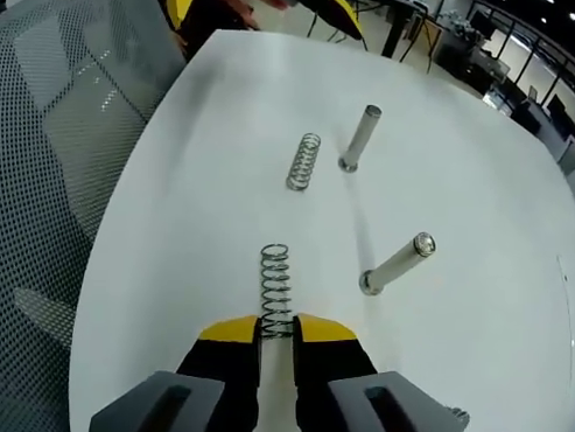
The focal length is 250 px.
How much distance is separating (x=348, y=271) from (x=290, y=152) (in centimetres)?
10.4

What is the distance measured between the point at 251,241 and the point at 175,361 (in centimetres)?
8.3

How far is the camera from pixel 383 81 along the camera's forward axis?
33.1 cm

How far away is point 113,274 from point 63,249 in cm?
6.7

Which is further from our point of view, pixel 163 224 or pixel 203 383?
pixel 163 224

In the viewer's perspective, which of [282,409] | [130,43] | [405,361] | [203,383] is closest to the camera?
[203,383]

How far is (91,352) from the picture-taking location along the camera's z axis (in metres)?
0.090

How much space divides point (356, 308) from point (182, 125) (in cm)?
20.0

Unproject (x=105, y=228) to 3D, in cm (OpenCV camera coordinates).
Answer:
(-12.1, 0.9, 13.3)

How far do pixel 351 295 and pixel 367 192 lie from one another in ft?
0.279

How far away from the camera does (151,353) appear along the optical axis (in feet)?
0.330

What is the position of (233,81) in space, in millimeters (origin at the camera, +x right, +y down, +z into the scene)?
(-60, -156, 251)

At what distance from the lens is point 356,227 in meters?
0.167

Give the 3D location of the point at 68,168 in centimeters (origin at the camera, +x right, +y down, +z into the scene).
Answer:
(-17.1, -3.7, 13.4)

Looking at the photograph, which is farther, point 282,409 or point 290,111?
point 290,111

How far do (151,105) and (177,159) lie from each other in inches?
4.39

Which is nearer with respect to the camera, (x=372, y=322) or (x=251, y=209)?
(x=372, y=322)

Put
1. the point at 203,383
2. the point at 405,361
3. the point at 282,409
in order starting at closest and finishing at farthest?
the point at 203,383 < the point at 282,409 < the point at 405,361

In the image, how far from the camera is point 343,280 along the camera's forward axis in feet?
0.473

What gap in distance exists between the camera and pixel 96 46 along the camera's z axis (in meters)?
0.139

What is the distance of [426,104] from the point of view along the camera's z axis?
32.1cm

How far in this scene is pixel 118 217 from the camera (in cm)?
13.9

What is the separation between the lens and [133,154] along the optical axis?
170mm
